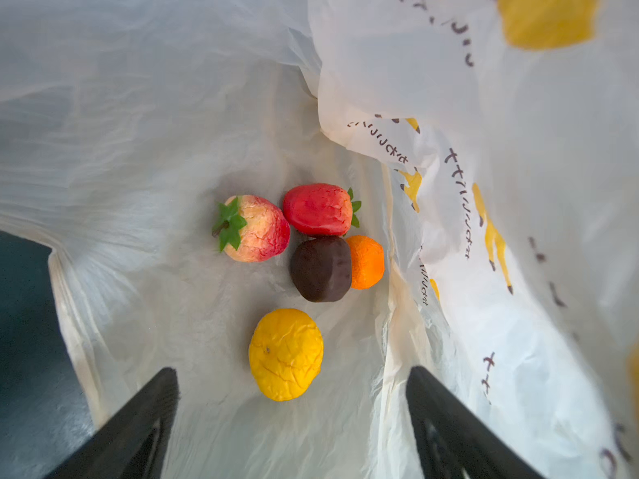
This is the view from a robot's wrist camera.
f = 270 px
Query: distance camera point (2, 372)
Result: 133 millimeters
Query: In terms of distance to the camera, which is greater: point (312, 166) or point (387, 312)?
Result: point (387, 312)
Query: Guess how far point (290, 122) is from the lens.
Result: 272 millimeters
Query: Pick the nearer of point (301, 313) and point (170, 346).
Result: point (170, 346)
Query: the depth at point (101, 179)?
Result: 162 millimeters
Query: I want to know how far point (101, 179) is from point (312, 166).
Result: 190 millimeters
